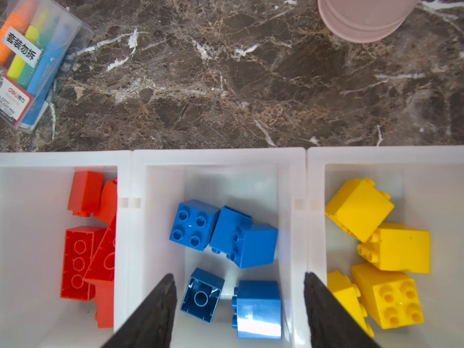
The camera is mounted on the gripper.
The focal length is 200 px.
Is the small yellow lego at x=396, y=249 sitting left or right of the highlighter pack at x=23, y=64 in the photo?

right

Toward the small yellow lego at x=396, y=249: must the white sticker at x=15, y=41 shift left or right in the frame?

right

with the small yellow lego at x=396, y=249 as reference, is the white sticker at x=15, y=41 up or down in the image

up

